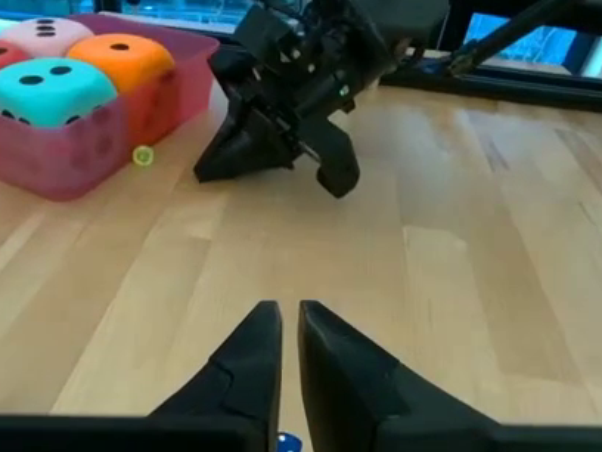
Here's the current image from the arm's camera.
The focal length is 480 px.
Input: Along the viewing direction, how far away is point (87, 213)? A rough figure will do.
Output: Roughly 35 cm
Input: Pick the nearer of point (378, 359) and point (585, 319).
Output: Point (378, 359)
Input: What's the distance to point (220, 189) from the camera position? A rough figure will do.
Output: Roughly 40 cm
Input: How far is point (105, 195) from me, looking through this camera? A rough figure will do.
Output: Roughly 37 cm
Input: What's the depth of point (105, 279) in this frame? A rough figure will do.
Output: Roughly 31 cm
